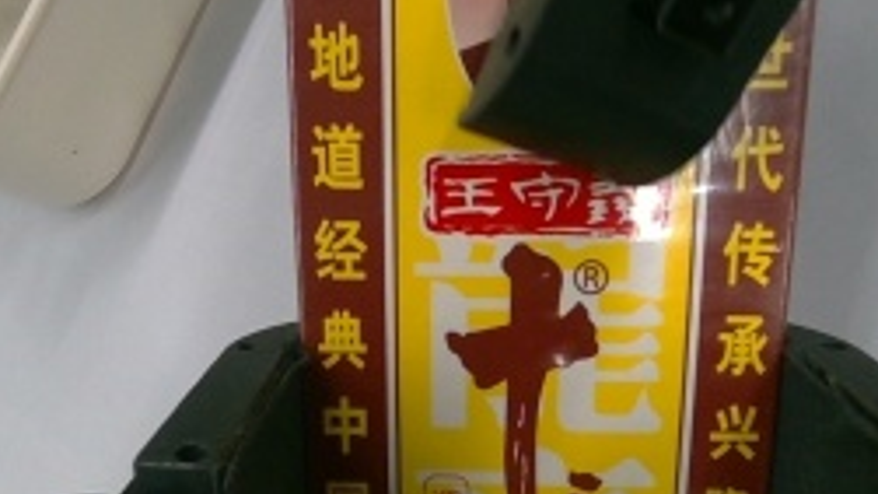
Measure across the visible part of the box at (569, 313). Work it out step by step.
True size ≈ 5.2 cm
Edges: (301, 305), (780, 320)
Size in the image = √((780 - 301)² + (320 - 305)²) = 479 px
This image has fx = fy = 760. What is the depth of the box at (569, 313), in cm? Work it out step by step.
Depth = focal length × true size / size in the image = 760 × 5.2 / 479 = 8.3 cm
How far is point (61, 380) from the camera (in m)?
0.214
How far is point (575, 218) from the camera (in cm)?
8.0
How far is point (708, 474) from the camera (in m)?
0.084
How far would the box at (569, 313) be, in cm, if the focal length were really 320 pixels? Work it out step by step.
Depth = focal length × true size / size in the image = 320 × 5.2 / 479 = 3.5 cm
